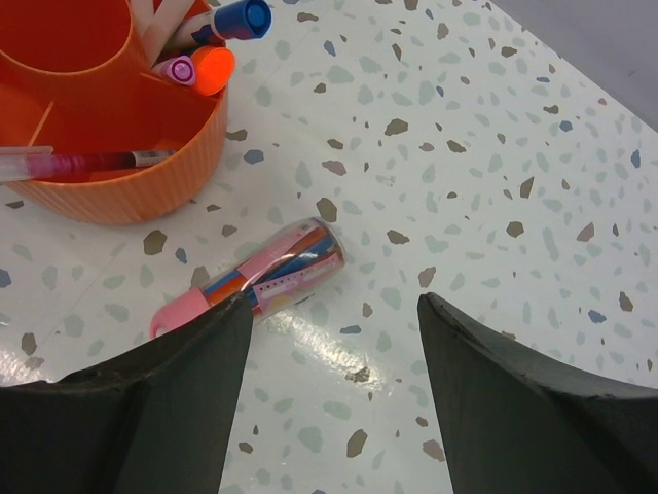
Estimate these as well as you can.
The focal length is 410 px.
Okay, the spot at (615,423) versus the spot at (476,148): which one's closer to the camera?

spot at (615,423)

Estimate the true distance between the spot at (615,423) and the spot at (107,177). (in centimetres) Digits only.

26.9

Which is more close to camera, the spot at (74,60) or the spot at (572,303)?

spot at (74,60)

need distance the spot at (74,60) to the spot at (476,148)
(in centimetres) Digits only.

31.5

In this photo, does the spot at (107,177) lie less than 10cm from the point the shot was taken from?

Nope.

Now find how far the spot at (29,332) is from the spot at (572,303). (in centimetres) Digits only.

42.2

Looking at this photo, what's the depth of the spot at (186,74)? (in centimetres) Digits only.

18.3

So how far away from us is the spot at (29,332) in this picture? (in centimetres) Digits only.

25.4

